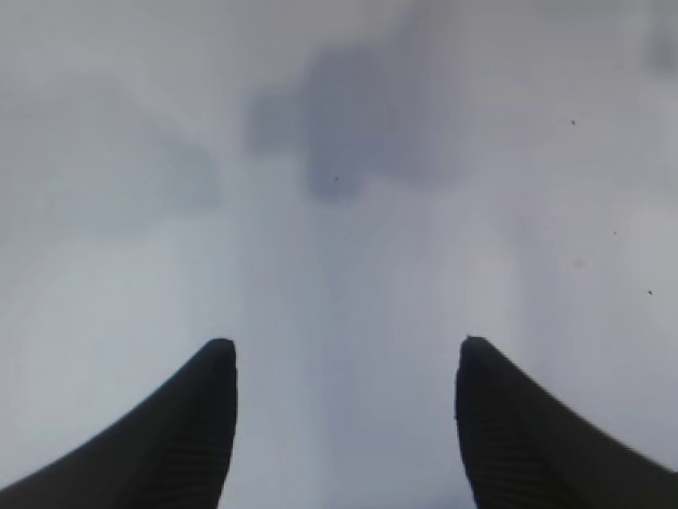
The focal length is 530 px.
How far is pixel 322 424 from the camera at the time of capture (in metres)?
0.252

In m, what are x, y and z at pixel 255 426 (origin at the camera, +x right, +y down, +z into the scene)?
(-0.038, 0.079, 0.246)

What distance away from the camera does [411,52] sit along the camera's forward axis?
8.95 inches

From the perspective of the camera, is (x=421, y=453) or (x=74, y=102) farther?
(x=421, y=453)

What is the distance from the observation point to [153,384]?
0.769 ft

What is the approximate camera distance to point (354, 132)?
9.03 inches

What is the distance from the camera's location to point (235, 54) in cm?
21.5

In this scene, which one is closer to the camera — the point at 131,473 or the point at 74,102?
the point at 131,473

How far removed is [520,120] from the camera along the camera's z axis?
0.793ft

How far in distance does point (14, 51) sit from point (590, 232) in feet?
0.859

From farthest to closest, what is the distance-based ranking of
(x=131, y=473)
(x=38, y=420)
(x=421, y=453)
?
(x=421, y=453)
(x=38, y=420)
(x=131, y=473)

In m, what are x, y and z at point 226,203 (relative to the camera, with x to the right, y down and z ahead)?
(-0.048, -0.022, 0.226)

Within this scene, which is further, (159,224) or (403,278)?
(403,278)

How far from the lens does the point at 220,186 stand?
0.224 meters

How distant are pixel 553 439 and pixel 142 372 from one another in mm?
194

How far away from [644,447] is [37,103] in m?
0.335

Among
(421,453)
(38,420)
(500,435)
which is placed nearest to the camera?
(500,435)

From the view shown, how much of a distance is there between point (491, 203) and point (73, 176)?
0.182 m

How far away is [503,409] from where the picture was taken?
0.091 metres

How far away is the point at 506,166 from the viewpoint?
245 millimetres

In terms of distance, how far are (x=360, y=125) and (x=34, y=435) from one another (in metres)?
0.193

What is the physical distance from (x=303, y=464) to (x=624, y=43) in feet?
0.810

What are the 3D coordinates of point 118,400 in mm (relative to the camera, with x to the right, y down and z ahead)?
(-96, 63, 233)
